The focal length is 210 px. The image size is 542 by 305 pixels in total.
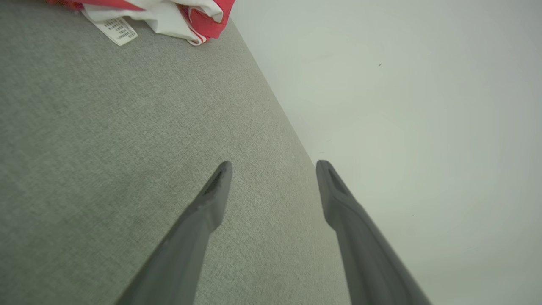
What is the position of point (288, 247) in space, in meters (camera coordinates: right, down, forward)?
(0.021, 0.109, 0.261)

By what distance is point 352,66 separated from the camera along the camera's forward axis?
0.55 meters

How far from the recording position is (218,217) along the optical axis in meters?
0.09

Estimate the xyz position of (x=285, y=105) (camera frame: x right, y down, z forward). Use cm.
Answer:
(4.3, -17.5, 63.5)

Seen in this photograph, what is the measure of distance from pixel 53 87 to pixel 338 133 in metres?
0.64

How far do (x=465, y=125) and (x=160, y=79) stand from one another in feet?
2.48

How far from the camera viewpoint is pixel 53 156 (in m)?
0.11

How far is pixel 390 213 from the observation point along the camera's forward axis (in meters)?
0.76

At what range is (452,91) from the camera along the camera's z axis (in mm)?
529

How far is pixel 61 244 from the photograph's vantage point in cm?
10.4

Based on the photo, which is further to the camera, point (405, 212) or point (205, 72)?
point (405, 212)

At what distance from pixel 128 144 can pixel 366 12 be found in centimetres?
59.4

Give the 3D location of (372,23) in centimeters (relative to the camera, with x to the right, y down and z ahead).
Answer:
(24.9, -34.4, 49.3)

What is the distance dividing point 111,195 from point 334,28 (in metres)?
0.59

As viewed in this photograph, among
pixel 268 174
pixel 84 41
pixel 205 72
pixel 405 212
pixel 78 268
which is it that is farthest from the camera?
pixel 405 212

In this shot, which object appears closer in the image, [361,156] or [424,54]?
[424,54]

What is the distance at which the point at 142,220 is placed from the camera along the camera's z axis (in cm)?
13.9

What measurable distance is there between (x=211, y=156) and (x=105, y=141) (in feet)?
0.28

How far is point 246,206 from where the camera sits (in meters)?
0.22

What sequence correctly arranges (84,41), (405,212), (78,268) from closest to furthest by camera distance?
(78,268), (84,41), (405,212)

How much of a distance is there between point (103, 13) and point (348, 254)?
0.709 feet

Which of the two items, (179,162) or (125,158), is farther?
(179,162)

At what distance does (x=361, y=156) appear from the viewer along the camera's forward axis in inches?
26.49
